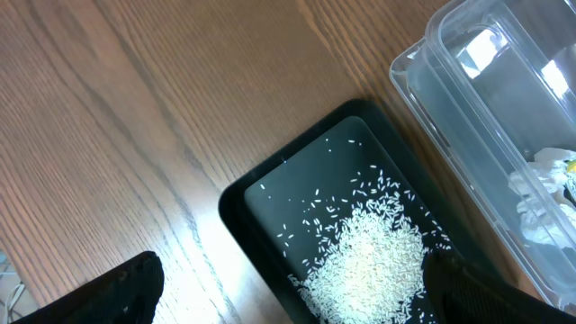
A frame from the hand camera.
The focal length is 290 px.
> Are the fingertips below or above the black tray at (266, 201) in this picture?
Below.
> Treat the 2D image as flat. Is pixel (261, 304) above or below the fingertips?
Below.
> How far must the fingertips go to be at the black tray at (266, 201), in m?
~0.231 metres.
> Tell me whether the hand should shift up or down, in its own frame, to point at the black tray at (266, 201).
Down.
